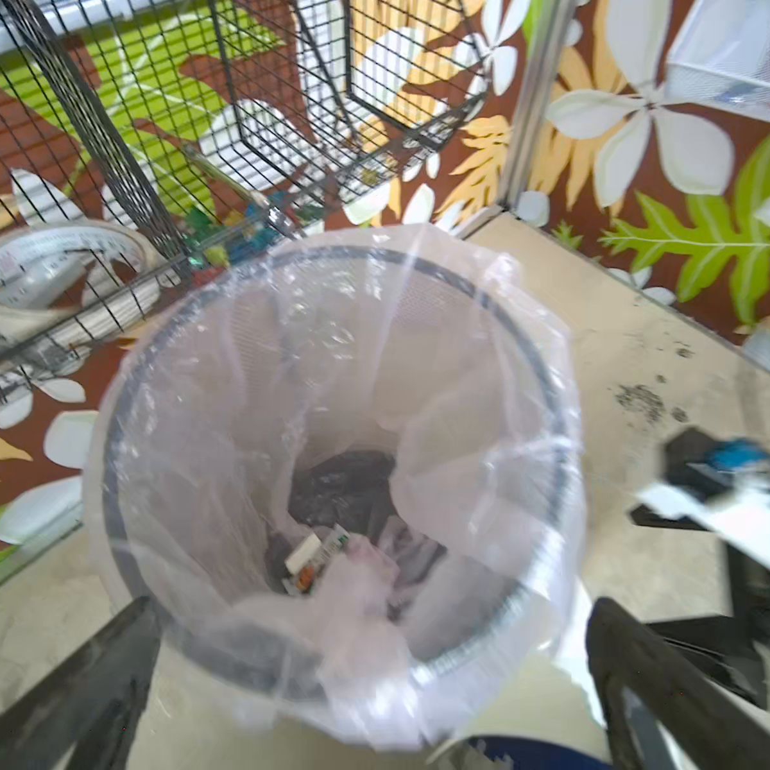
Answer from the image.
the plastic-lined trash bin at (547, 373) offset left or right of the fingertips: right: 0.09 m
the plastic-lined trash bin at (547, 373) forward distance from tips along the gripper's pointing direction: 0.14 m
